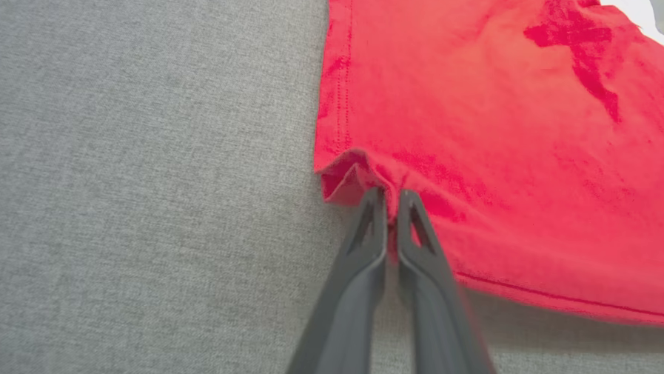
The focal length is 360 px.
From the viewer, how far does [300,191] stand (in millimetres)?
183

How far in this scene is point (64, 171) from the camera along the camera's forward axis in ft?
0.576

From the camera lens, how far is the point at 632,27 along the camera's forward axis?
26.6 centimetres

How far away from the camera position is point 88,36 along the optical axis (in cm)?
21.5

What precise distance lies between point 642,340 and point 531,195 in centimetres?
9.8

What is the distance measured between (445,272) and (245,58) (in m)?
0.186

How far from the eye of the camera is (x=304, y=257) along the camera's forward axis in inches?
6.70

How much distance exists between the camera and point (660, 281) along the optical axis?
17.2 centimetres

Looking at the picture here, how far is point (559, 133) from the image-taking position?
0.743 ft

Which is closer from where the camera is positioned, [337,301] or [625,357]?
[337,301]

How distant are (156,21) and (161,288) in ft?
0.529

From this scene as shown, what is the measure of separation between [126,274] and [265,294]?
58mm

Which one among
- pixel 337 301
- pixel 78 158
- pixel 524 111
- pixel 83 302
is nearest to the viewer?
pixel 337 301

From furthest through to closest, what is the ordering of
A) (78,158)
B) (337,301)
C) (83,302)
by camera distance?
(78,158)
(83,302)
(337,301)

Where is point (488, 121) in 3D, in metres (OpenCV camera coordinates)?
(0.102, -0.043, 0.224)

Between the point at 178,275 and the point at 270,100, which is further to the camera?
the point at 270,100

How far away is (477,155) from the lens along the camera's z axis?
0.687ft

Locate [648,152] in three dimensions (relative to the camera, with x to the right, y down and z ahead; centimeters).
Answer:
(22.7, -2.5, 22.7)

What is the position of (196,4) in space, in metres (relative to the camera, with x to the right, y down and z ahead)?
(-0.086, -0.118, 0.239)

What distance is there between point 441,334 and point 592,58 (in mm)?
303

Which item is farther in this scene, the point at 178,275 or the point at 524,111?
the point at 524,111

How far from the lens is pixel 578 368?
16.5 cm

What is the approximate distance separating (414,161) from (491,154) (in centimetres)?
5.5
